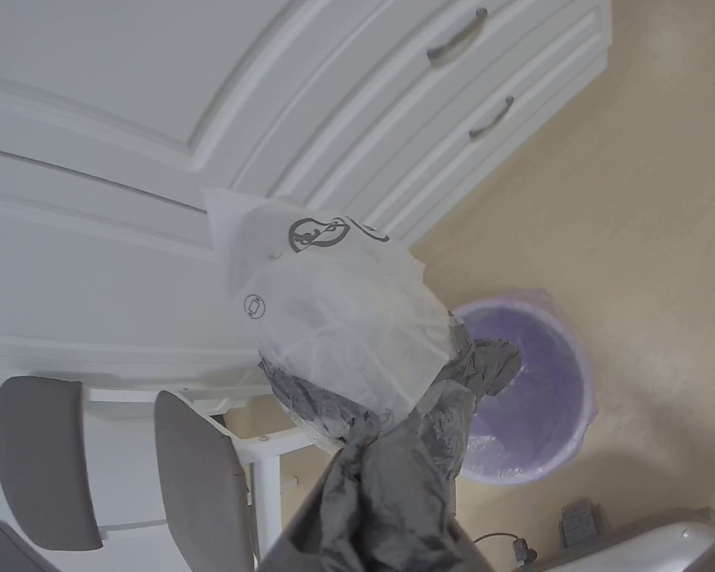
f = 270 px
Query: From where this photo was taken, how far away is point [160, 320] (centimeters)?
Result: about 43.8cm
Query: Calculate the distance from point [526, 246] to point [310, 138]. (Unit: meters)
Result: about 0.451m
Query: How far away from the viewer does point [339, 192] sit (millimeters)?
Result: about 425mm
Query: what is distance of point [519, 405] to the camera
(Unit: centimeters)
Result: about 37.8cm
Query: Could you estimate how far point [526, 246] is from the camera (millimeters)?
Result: about 503mm
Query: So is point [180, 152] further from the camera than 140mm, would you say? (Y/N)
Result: Y
